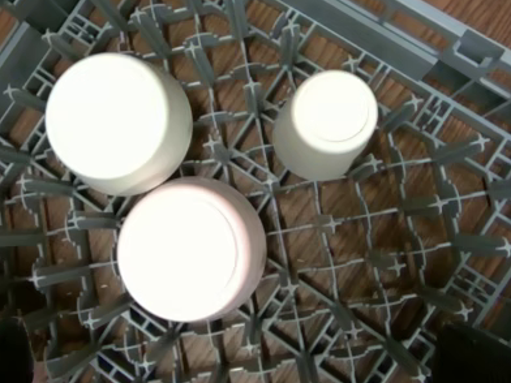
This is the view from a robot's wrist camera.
Input: width of the small white cup @ (x=120, y=123) (millimetres)? Use a full sentence.
Output: The width across the small white cup @ (x=120, y=123) works out to 113 millimeters.
